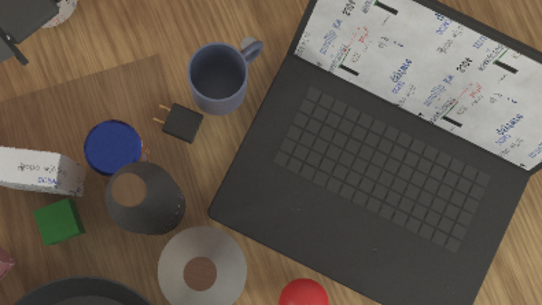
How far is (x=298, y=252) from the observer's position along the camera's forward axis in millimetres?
992

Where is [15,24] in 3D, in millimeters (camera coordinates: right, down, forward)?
(-233, -117, 700)

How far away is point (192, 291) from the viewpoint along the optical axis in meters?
0.713

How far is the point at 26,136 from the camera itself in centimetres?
99.7

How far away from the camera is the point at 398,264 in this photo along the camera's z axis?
3.275 feet

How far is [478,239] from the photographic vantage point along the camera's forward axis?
1009 mm

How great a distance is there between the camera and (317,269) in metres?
0.991

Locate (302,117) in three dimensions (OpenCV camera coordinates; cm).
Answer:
(4.1, -4.6, 101.2)

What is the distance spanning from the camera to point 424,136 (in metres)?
1.020

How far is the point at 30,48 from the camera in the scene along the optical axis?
101.3 cm

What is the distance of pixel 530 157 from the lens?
0.987m
